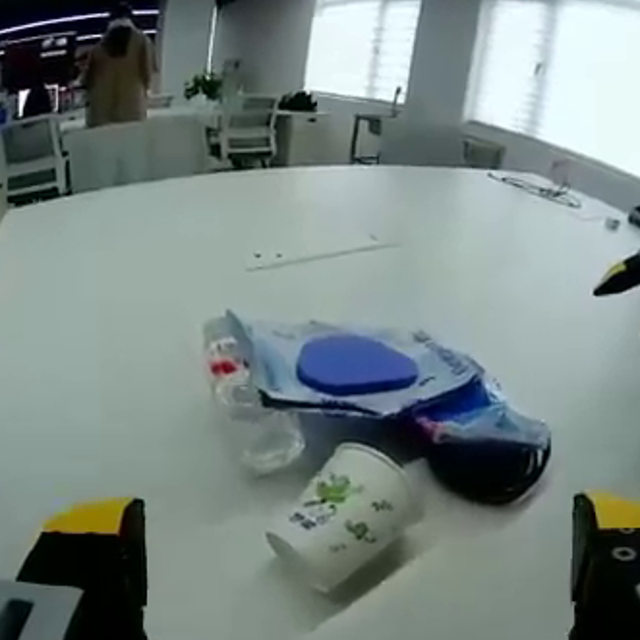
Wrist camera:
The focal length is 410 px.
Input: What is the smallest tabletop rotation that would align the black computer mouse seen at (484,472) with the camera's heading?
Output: 81°
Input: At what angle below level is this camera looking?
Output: 33°
